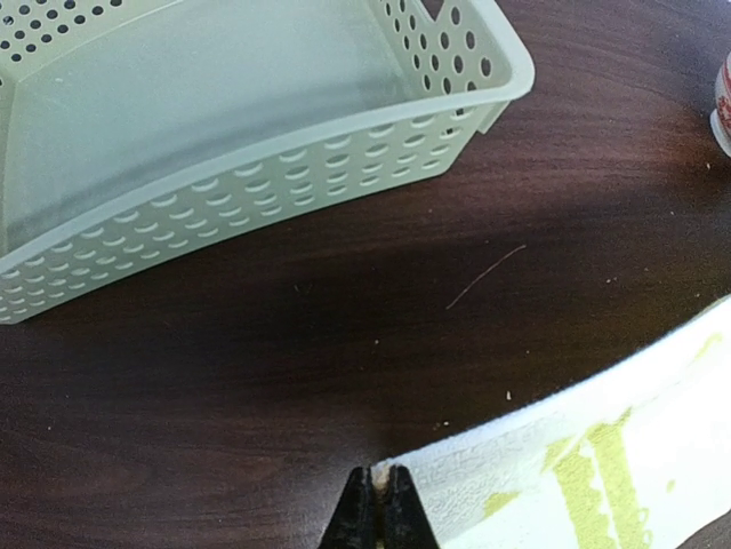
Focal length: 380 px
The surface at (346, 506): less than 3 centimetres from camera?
No.
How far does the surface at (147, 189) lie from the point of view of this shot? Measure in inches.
4.0
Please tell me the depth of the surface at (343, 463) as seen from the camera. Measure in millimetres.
168
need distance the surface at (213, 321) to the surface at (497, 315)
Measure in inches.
5.5
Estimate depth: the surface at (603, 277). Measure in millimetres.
192
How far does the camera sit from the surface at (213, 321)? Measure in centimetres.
17.3
